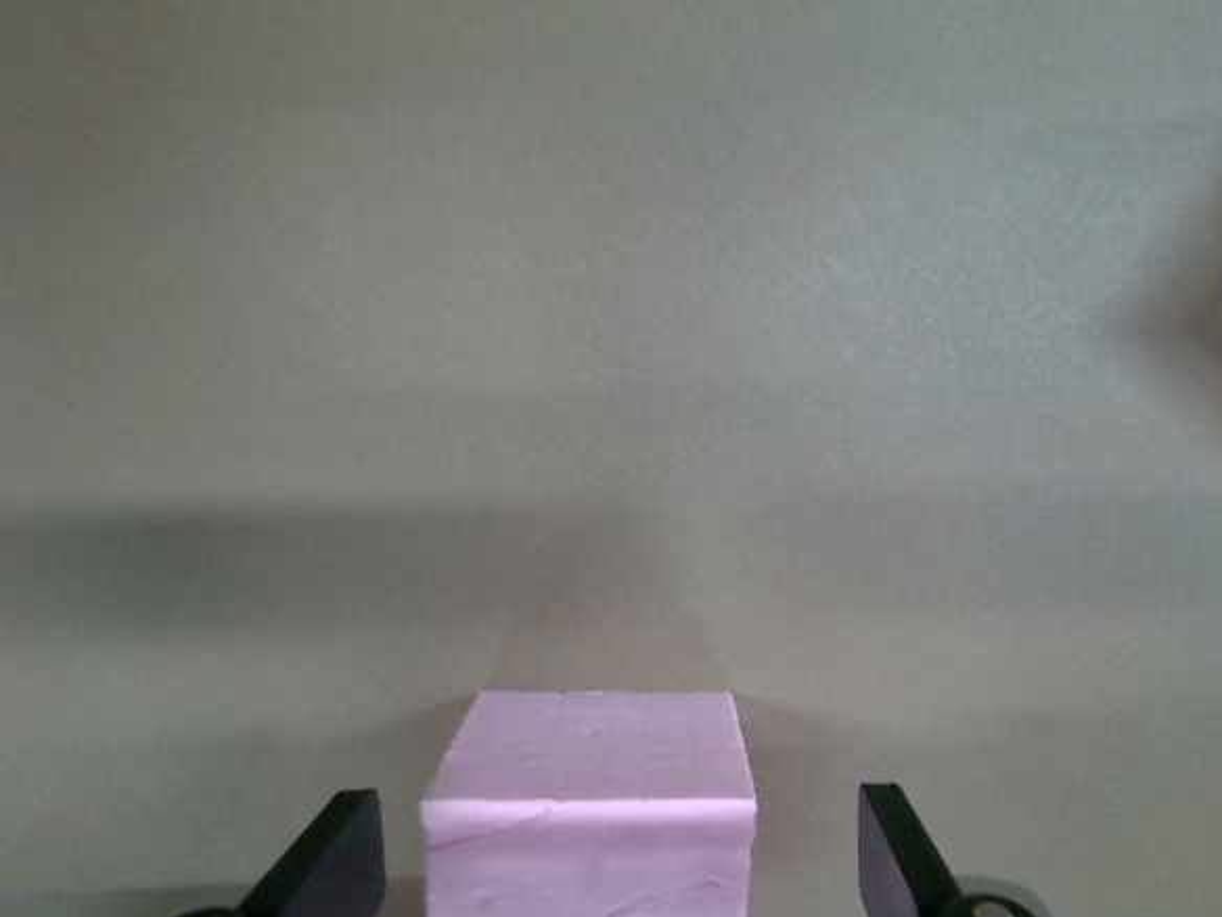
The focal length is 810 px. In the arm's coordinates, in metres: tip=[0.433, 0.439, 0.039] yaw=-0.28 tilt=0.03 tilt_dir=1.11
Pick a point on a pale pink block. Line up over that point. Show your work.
Pale pink block: pixel (584, 859)
Where the gripper would land: (621, 800)
Gap right in the picture ≈ -0.005 m
Gap up in the picture ≈ 0.000 m
Picture right, in the arm's axes = (cos(yaw), sin(yaw)) = (cos(-0.28), sin(-0.28)) = (0.961, -0.276)
Picture up, in the arm's axes = (-sin(yaw), cos(yaw)) = (0.276, 0.961)
Move = gap right · picture right + gap up · picture up = -0.005 · (0.961, -0.276) + 0.000 · (0.276, 0.961) = (-0.005, 0.001) m
Target = tip + move = (0.433, 0.439) + (-0.005, 0.001) = (0.428, 0.440) m
Length of the move = √((-0.005)² + 0.001²) = 0.005 m
Lined up already (within 0.02 m)? 0.005 < 0.02, so yes
